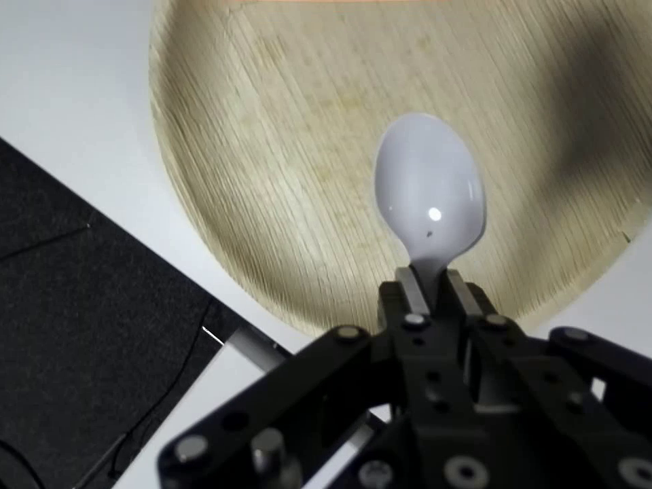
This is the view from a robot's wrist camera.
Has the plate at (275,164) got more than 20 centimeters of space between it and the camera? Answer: yep
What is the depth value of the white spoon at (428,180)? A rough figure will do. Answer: 17 centimeters.
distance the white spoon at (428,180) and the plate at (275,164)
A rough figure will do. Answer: Close to 13 centimeters.
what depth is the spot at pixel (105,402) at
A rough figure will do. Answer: 156 centimeters, roughly.
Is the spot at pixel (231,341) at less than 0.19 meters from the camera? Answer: nope
